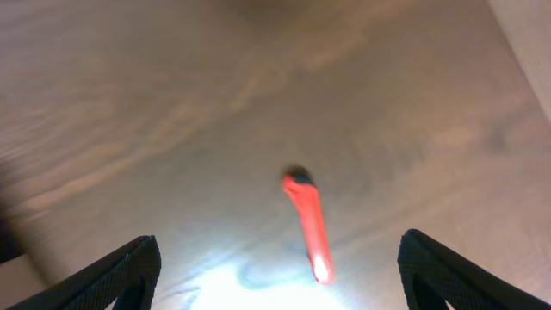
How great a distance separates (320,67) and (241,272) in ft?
0.942

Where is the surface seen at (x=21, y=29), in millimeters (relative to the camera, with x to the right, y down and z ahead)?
(-312, -154, 345)

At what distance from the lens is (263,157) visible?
363 mm

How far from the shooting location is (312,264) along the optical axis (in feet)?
1.182

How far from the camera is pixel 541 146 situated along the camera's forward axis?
0.387m

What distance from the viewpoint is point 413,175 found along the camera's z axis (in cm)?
37.6

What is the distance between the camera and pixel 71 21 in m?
0.348

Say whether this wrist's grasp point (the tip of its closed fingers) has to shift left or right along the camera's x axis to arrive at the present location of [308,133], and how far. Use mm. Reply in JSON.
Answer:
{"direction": "right", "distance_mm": 47}

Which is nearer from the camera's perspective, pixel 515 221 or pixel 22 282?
pixel 22 282

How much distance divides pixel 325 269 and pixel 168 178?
232mm

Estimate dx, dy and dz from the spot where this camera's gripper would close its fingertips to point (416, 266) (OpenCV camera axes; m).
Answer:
(0.044, -0.001, -0.011)

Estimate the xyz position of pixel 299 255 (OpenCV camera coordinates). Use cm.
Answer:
(3.4, 13.4, 36.6)

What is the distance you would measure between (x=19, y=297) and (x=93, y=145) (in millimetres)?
186

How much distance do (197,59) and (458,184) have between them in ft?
1.272

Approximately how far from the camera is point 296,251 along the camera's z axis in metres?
0.366

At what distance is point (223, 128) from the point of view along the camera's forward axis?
0.360 m

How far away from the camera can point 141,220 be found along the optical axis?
0.354 metres

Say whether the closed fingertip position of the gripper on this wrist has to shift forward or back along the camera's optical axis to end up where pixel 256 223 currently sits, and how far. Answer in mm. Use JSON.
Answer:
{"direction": "forward", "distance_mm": 268}

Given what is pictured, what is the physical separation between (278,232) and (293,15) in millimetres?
286

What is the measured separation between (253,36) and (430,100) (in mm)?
252

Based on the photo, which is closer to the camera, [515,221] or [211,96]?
[211,96]

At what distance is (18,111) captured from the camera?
0.345 m

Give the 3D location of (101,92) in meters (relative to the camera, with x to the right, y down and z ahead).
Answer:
(-0.217, -0.077, 0.351)

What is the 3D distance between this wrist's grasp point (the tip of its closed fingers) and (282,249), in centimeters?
28.5
